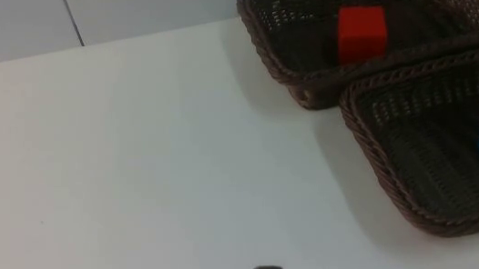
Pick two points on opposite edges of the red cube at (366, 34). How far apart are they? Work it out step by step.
Real span ≈ 5.1 cm
Edges: (338, 36), (386, 34)
Span in pixels = √((386 - 338)² + (36 - 34)²) = 48 px
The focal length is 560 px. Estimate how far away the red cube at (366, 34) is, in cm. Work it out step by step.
Depth = focal length · real span / span in pixels = 560 · 5.1 / 48 = 59.5 cm
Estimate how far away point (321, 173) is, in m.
0.56
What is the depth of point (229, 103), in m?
0.64
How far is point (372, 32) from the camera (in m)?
0.60
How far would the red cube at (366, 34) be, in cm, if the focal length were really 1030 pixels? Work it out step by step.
Depth = focal length · real span / span in pixels = 1030 · 5.1 / 48 = 109.4 cm
